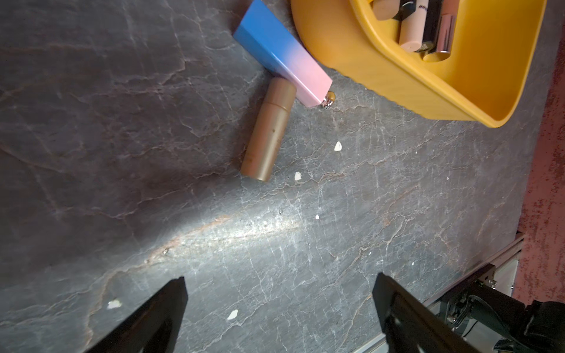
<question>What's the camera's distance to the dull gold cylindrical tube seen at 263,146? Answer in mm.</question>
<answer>The camera is 130 mm from the dull gold cylindrical tube seen at 263,146.</answer>
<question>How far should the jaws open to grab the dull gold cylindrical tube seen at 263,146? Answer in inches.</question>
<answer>I'd estimate 0.8 in.</answer>
